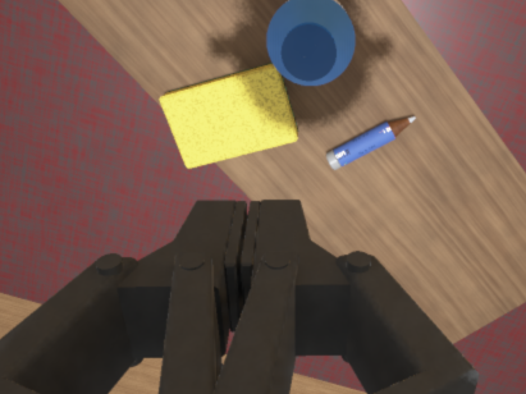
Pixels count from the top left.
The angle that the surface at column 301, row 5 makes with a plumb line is 25°.
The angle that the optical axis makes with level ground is 64°.
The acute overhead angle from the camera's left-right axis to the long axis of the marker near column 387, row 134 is 32°.
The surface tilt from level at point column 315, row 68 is 0°.
